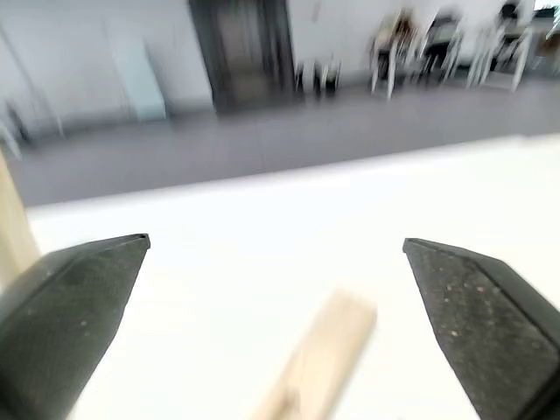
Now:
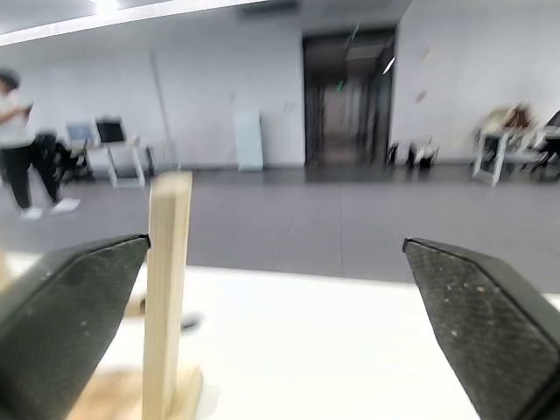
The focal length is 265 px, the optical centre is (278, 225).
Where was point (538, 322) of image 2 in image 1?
on the gripper
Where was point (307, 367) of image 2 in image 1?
[211, 253]
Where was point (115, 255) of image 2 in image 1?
on the gripper
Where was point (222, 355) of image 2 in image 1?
hidden
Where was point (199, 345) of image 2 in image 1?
hidden
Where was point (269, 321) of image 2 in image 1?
[172, 229]
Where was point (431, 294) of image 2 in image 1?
on the gripper
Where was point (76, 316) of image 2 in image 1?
on the gripper
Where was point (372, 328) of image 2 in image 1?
[271, 211]
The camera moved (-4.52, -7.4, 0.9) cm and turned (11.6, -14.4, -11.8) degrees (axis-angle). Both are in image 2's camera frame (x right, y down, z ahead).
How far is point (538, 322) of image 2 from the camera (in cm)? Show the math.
Match in image 1: it moves with the camera, so can't triangulate
Estimated depth: about 4.9 cm
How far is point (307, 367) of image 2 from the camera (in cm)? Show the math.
Match in image 1: (211, 253)
Lens distortion: small
Corrected for the turn = (211, 253) rotated by (-11.6, 14.4, 11.8) degrees = (268, 299)
Disparity in y = 299 - 367 = -68 px
Pixels from centre = 299 - 225 = 74 px
Depth = (focal length * move down - pixels from centre * move ahead) / disparity = (265 * (-7.4) - 74 * 0.9) / (-68) = (-1961 - 66.6) / (-68) = -2027.6 / (-68) = 29.8 cm
